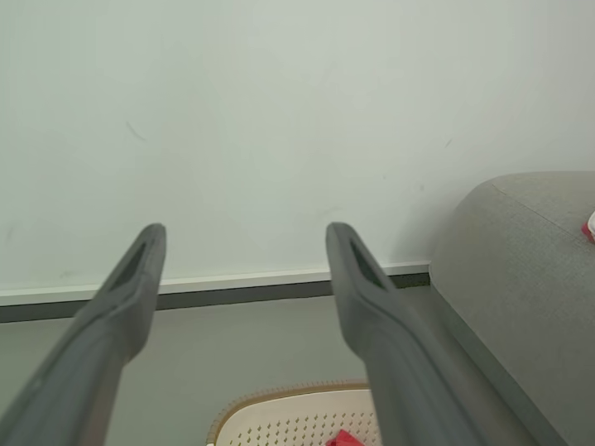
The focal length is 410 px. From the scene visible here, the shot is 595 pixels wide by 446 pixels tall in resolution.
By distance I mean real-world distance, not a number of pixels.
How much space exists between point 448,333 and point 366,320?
776 mm

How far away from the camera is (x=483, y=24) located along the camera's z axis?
2.315 ft

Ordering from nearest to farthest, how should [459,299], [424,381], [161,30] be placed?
[424,381] < [161,30] < [459,299]

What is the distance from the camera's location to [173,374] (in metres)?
0.662

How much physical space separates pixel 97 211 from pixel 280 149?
0.325m

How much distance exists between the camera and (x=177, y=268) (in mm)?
753

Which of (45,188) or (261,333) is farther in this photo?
(261,333)

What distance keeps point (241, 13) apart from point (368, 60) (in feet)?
0.738

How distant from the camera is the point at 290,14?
0.587 m

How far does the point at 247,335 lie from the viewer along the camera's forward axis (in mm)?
764

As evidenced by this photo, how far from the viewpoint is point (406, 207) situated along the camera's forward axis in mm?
860

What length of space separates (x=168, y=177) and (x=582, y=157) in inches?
34.56

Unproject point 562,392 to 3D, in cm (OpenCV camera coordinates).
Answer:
(33.7, 21.7, 57.5)

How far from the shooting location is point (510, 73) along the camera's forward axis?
0.776 meters

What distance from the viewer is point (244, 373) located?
0.692 m

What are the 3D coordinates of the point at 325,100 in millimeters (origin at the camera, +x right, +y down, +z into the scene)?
(47, -204, 677)

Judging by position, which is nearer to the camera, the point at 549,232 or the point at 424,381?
the point at 424,381
